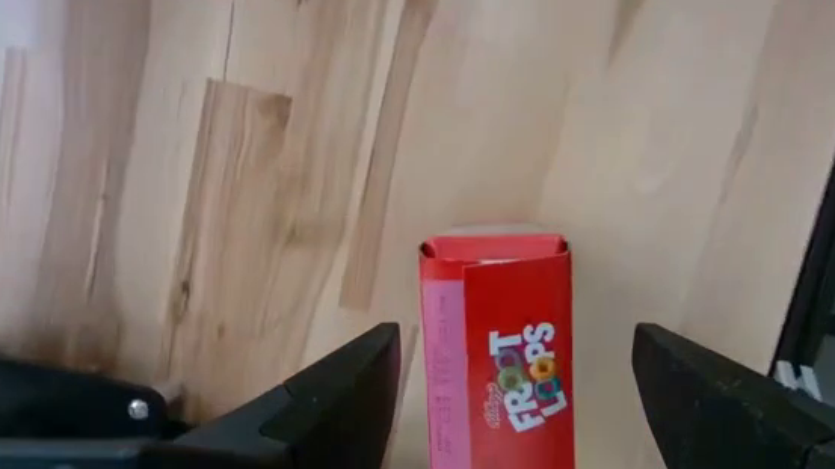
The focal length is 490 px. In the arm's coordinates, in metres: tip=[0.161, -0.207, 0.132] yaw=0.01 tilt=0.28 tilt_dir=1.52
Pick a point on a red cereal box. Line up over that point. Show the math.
Red cereal box: at (499, 371)
Spot straight below the gripper: (516, 328)
Error right in the picture ≈ -0.005 m
Error up in the picture ≈ -0.011 m
Picture right, in the arm's axes = (cos(yaw), sin(yaw)) = (cos(0.01), sin(0.01)) = (1.000, 0.010)
Picture up, in the arm's axes = (-sin(yaw), cos(yaw)) = (-0.010, 1.000)
Move = error right · picture right + error up · picture up = -0.005 · (1.000, 0.010) + (-0.011) · (-0.010, 1.000) = (-0.005, -0.011) m
Goal = tip + move = (0.161, -0.207) + (-0.005, -0.011) = (0.156, -0.218) m
Distance to move = √((-0.005)² + (-0.011)²) = 0.012 m
Lined up before moving (within 0.02 m)? 0.012 < 0.02, so yes
